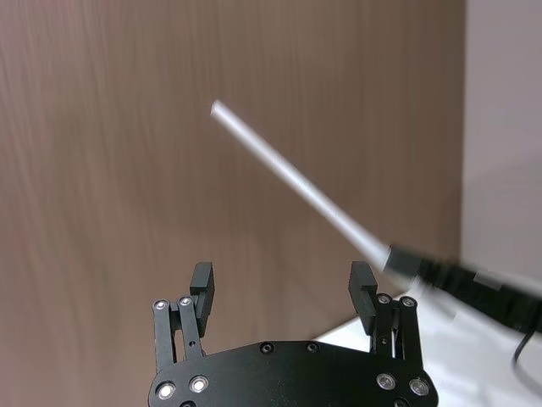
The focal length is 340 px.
Is it point 444,215 or point 201,387 that's closer to the camera?
point 201,387
Between point 200,292 and point 512,49, how far is it, in centimetres?
about 60.8 cm
What's the camera's distance to point 200,292, in centimetres?
about 16.1 cm
How far from the camera would you say point 235,299 is, in centimetres?
about 41.6 cm
Please tell me the depth of point 512,49 as seen from the camera. (Unit: centimetres)
about 51.5 cm
please estimate depth for point 290,371
(Unit: centimetres)
about 11.0 cm
Find the depth of point 112,123. (Unit: centimetres)
about 30.9 cm
